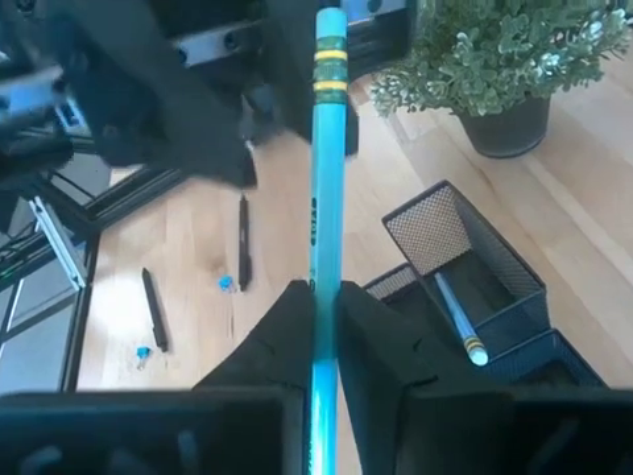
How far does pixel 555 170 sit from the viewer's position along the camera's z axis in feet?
1.239

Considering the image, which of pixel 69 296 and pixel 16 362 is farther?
pixel 16 362

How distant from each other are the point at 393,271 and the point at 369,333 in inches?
11.03

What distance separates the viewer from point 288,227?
48.7 centimetres

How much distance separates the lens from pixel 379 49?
190 mm

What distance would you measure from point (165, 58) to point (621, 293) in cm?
32.5

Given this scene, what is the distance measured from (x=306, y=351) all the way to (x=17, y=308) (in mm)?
3109

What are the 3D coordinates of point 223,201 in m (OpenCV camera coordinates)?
(-0.127, -0.049, 0.572)

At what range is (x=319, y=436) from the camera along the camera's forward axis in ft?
0.305

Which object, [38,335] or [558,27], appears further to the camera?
[38,335]

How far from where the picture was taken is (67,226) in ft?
2.144

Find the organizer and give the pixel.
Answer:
(483, 284)

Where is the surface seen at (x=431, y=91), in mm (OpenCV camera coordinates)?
(75, -96, 287)

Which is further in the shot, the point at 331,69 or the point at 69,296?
the point at 69,296

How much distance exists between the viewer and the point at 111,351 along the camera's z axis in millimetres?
506

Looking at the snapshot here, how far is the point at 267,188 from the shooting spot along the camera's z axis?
54.5 centimetres

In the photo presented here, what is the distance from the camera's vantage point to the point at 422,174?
1.448 feet

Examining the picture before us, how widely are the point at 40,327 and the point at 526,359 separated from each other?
2620 mm

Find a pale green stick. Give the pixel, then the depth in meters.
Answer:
(321, 172), 0.090 meters
